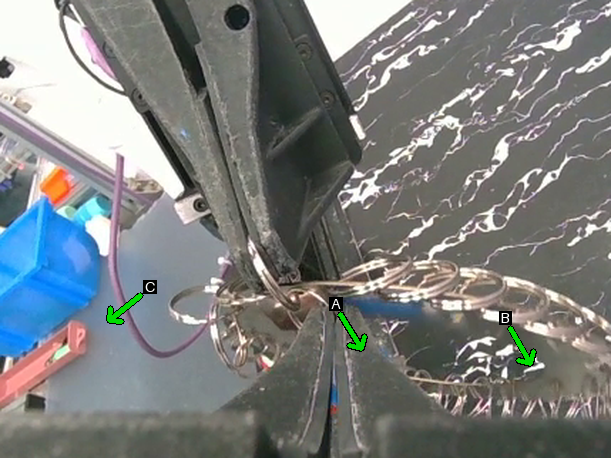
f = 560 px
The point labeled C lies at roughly 82.4 cm from the camera.
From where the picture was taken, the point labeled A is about 10.8 cm away.
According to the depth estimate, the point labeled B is 41.6 cm from the camera.
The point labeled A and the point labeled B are 35.7 cm apart.
